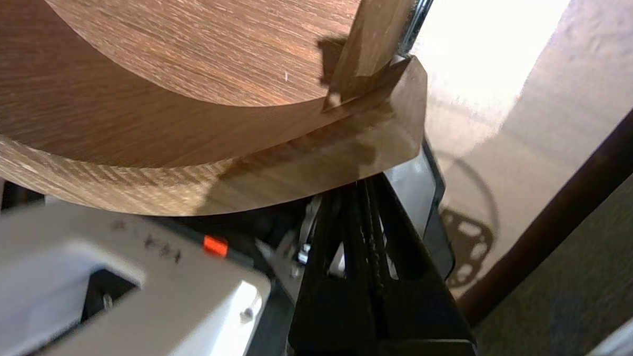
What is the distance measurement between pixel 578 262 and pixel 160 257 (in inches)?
25.90

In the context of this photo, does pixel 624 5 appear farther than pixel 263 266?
Yes

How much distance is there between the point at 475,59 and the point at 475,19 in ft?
0.229

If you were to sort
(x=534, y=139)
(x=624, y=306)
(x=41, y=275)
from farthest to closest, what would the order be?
(x=534, y=139)
(x=624, y=306)
(x=41, y=275)

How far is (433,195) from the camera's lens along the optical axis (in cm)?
50.4

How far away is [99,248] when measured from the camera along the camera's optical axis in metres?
0.242

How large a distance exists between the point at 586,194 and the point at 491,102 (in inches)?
10.03

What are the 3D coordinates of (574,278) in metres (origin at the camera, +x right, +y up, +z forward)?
(0.433, -0.170, 0.562)

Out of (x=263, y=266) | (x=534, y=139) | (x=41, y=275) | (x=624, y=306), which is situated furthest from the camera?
(x=534, y=139)

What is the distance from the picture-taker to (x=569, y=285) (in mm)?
564

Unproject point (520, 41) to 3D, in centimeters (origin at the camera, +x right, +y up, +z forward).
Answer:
(36.0, 24.0, 59.0)

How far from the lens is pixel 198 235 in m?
0.305

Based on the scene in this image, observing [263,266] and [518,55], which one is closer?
[263,266]

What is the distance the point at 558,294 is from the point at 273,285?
55.6 centimetres

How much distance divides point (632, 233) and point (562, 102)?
24.7 cm

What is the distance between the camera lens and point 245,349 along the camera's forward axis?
285 mm

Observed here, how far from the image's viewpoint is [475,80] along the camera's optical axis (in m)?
0.638

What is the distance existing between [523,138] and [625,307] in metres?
0.323

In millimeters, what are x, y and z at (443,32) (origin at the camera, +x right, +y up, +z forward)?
(235, 269, 621)

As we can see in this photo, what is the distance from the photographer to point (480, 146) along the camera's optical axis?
67.8 cm

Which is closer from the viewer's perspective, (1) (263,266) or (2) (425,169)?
(1) (263,266)

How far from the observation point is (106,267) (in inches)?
9.61

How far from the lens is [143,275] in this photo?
236mm
